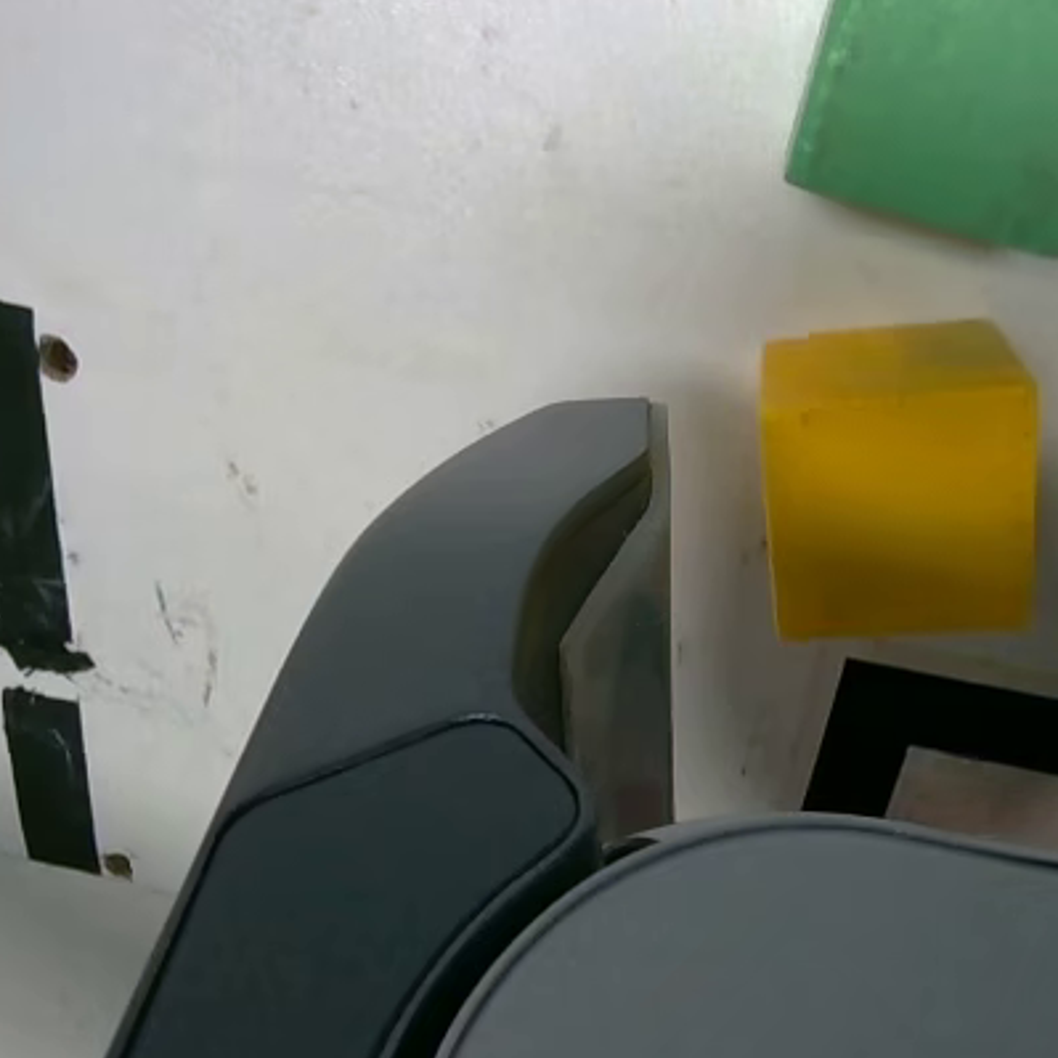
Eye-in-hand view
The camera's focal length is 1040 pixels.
Judging by the image, how wide do you think the yellow cube near (900,433) is?
A: 14.0 cm B: 7.2 cm C: 3.7 cm D: 27.1 cm
Answer: C
Tell me the distance from the viewpoint to the yellow cube near (900,433).
A: 27.2 cm B: 14.3 cm
Answer: B
What distance is the green cube near (990,35) from the camera at?
A: 18.5 cm B: 12.8 cm
Answer: B
